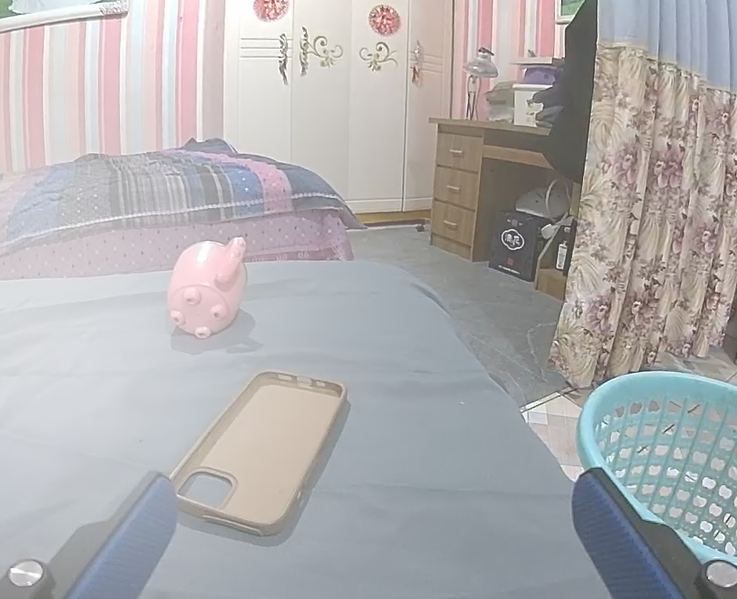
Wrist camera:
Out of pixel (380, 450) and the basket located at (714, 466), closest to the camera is pixel (380, 450).
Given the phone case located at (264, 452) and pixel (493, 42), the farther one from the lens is pixel (493, 42).
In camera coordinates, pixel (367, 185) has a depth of 3.08 m.
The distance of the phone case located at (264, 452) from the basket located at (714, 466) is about 0.42 m.
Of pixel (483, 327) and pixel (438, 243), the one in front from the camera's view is pixel (483, 327).
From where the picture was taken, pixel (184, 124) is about 2.94 m away.
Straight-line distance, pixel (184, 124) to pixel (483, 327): 2.42 m.
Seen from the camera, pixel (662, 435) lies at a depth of 0.39 m.
